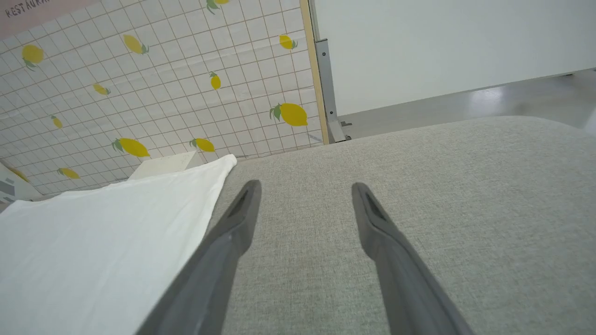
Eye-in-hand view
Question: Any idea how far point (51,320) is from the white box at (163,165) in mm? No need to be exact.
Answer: 723

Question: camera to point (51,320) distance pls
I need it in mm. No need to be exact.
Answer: 153

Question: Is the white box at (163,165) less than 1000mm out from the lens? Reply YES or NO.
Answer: YES

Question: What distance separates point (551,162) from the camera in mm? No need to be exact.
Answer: 187

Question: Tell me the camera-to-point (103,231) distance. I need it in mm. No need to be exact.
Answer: 227

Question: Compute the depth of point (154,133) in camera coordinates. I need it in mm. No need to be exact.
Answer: 792

